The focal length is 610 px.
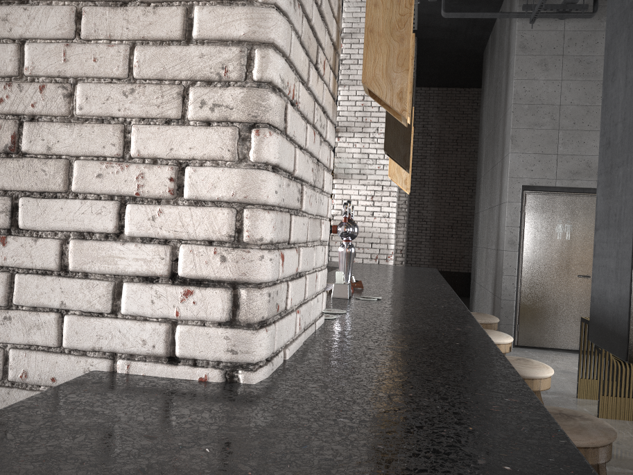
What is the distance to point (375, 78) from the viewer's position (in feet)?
5.44

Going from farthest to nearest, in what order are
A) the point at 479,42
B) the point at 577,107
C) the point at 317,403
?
the point at 479,42
the point at 577,107
the point at 317,403

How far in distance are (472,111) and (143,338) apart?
14496 millimetres

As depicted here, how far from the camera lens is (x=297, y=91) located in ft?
3.99

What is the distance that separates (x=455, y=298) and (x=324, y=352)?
155cm

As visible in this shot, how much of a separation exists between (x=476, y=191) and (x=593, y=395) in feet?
21.9

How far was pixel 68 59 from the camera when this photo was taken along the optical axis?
42.9 inches

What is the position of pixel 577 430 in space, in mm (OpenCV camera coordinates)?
(787, 584, 1857)

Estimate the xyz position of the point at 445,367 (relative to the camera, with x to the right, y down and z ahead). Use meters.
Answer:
(0.27, 0.27, 1.27)

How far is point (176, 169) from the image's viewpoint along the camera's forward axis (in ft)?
3.49

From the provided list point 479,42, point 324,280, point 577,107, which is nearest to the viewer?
point 324,280

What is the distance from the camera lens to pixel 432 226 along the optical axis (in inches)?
581

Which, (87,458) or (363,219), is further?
(363,219)

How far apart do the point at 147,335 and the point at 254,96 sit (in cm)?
45

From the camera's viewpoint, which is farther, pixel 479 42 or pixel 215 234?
pixel 479 42

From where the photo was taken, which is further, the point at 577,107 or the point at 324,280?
the point at 577,107

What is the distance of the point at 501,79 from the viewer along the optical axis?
29.4 ft

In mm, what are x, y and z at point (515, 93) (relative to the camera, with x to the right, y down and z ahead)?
(2532, -1826, 7796)

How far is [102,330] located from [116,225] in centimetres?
19

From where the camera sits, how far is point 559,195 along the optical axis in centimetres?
784

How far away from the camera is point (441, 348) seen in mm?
1488

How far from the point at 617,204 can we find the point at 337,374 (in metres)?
3.69

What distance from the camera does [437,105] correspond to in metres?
14.8
